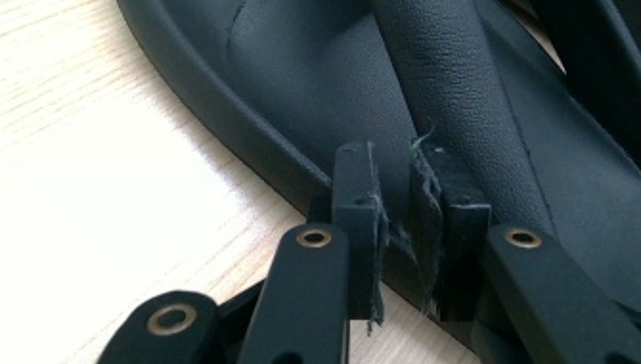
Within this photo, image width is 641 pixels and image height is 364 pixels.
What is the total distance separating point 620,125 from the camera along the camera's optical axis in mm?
130

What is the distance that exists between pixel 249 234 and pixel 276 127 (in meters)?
0.04

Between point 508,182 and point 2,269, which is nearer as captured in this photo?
point 508,182

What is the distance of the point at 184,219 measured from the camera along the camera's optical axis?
126 mm

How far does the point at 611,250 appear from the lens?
12.1cm

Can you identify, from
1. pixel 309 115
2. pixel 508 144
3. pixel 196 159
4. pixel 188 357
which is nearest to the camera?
pixel 188 357

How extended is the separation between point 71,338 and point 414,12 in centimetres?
11.5

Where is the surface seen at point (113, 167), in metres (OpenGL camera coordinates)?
(-0.060, 0.004, -0.125)

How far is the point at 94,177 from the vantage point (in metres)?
0.12

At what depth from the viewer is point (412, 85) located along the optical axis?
86mm

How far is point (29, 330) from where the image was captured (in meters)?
0.11

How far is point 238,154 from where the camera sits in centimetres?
12.1

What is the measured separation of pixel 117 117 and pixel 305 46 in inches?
2.38

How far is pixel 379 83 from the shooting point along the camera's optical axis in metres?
0.12

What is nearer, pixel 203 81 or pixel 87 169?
pixel 203 81

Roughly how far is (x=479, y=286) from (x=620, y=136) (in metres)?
0.10

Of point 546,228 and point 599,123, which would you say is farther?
point 599,123

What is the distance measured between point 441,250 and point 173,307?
0.154 ft

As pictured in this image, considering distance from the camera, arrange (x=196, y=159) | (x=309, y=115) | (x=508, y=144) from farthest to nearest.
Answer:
(x=196, y=159) → (x=309, y=115) → (x=508, y=144)

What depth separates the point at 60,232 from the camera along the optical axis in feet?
0.38

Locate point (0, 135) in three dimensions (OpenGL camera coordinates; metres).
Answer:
(-0.088, 0.013, -0.120)

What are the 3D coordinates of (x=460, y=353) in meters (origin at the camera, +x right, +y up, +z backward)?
(0.046, -0.057, -0.136)

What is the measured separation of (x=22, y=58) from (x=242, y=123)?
0.08 metres
